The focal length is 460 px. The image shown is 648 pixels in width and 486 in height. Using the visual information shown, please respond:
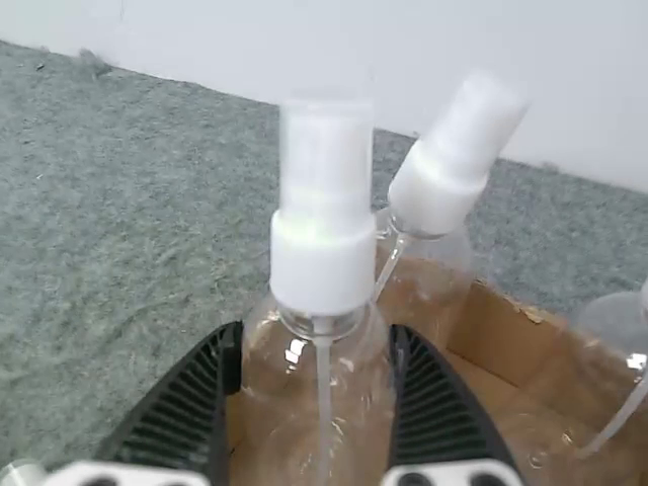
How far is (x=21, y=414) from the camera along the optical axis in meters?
0.21

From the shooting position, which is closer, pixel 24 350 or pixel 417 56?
pixel 24 350

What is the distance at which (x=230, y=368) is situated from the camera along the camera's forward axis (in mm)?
118

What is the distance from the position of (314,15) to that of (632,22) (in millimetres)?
211

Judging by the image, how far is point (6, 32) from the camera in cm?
44.1

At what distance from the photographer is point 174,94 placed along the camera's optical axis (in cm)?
40.3

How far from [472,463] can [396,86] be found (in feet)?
1.07

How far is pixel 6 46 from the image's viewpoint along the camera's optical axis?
451 mm

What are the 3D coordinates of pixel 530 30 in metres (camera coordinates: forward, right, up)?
(0.302, 0.130, 0.141)

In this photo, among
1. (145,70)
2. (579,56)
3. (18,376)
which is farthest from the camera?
(145,70)

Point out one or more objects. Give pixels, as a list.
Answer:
- clear bottle [313,374]

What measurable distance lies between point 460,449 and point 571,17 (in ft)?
0.99

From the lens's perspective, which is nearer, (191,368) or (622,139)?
(191,368)

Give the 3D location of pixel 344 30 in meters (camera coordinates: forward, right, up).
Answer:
(0.344, 0.009, 0.160)

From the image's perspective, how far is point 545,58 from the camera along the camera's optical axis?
0.31 m

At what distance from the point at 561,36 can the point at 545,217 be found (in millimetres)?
121

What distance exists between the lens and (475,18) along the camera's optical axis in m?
0.31

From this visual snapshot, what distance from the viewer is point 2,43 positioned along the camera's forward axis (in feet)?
1.48
